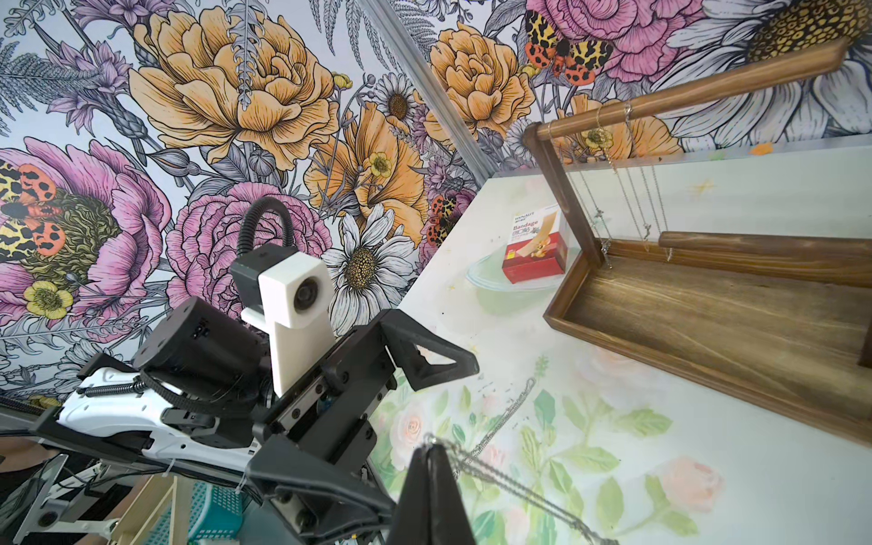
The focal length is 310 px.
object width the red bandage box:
4 inches
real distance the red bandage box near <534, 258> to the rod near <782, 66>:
14 inches
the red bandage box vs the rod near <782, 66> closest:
The rod
